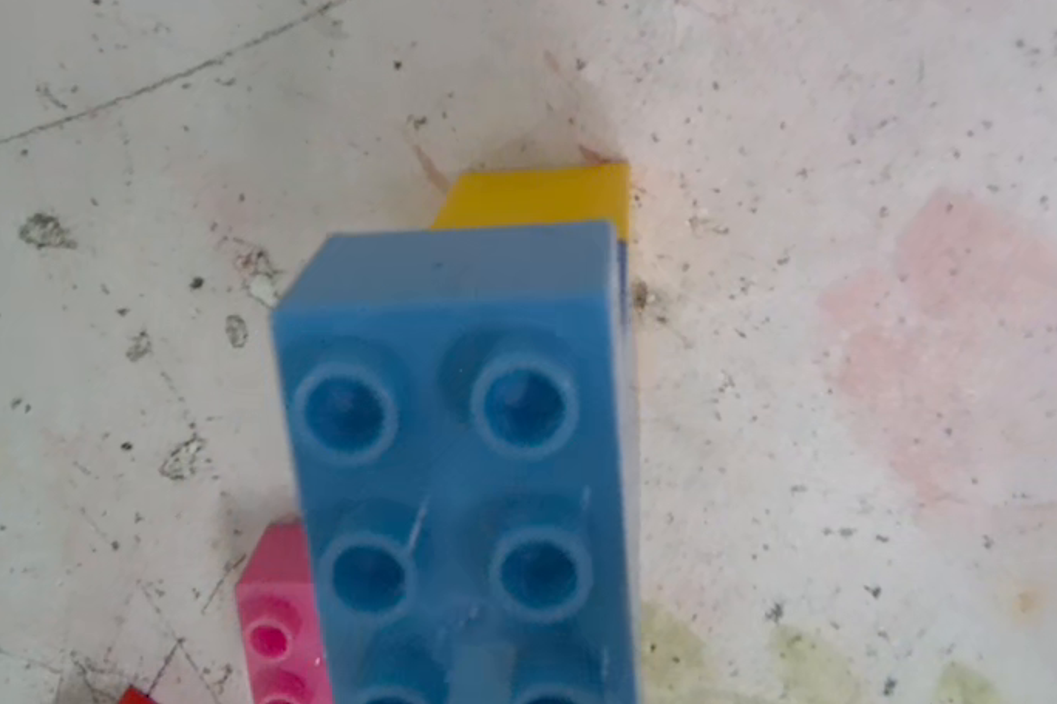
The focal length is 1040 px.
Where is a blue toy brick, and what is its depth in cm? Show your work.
Position in the image: (461, 550)
Opposite edges: (309, 570), (630, 557)
Apparent size = sqrt((630 - 309)**2 + (570 - 557)**2) = 321 px
Physical size ~ 3.0 cm
Depth = focal length * physical size / apparent size = 1040 * 3.0 / 321 = 9.7 cm
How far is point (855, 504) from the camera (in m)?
0.204
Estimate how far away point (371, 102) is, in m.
0.188
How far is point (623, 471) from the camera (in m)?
0.096
